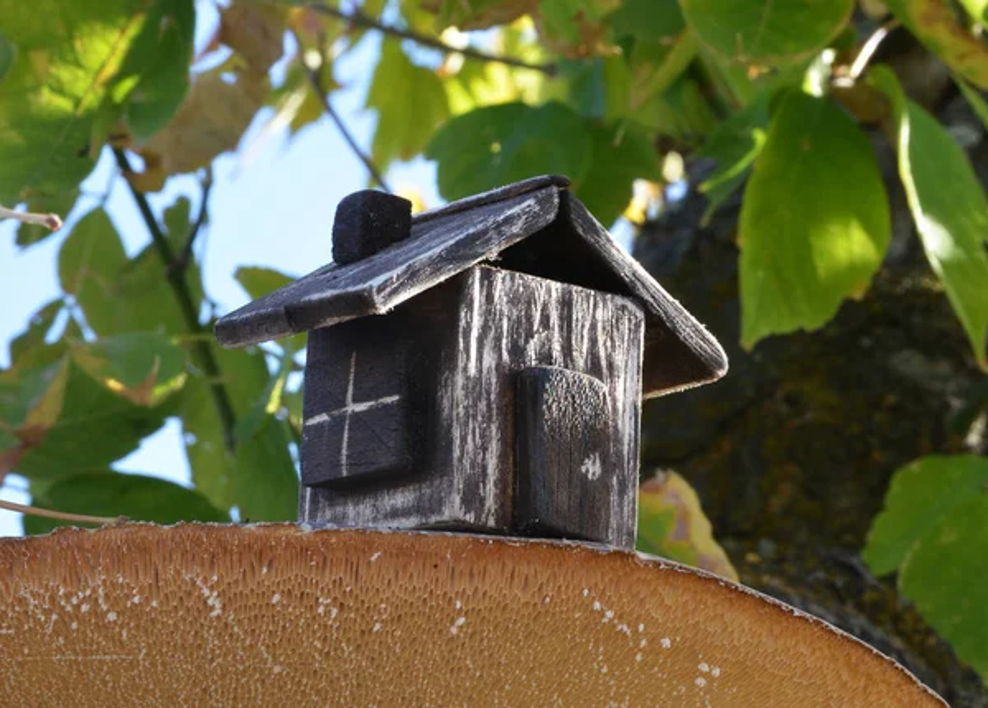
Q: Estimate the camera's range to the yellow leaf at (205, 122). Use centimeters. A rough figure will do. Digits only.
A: 54
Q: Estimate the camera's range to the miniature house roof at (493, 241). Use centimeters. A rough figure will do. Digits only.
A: 37
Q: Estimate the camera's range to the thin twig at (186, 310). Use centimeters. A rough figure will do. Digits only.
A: 61
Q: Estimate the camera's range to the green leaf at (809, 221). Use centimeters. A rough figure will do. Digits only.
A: 49
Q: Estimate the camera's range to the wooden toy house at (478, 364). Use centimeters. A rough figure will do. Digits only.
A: 37
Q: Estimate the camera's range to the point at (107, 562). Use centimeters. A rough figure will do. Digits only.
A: 32
